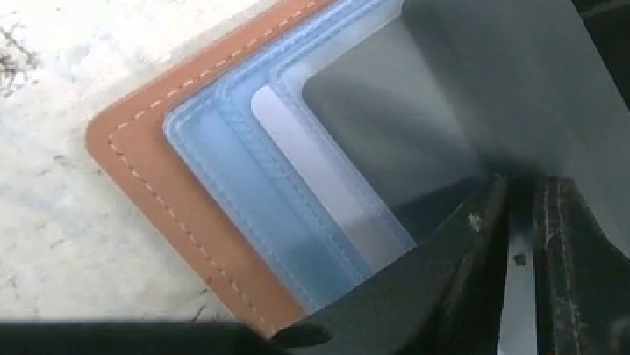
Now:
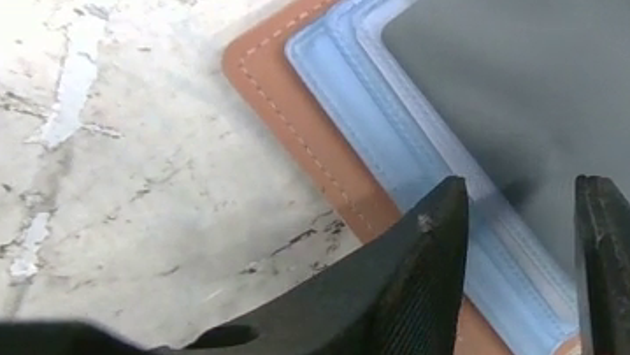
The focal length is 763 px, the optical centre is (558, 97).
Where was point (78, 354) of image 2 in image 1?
on the gripper
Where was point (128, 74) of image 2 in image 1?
out of view
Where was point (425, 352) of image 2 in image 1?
on the gripper
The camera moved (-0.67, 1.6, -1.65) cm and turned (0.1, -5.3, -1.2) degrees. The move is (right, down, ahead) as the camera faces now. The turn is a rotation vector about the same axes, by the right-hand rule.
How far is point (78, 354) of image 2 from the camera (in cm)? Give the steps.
In image 1: it moves with the camera, so can't triangulate
Depth by eye ≈ 3.3 cm
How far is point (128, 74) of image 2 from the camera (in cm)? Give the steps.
In image 1: out of view, so can't triangulate
Depth by eye ≈ 14.4 cm
